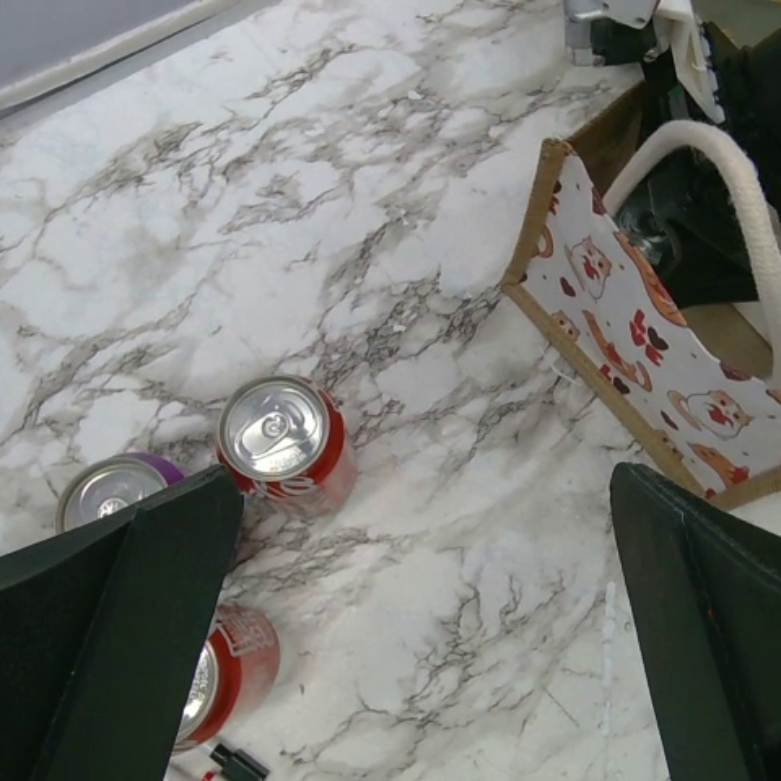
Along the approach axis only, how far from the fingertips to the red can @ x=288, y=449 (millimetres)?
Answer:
Approximately 97 mm.
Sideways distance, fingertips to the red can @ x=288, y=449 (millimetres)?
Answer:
72 mm left.
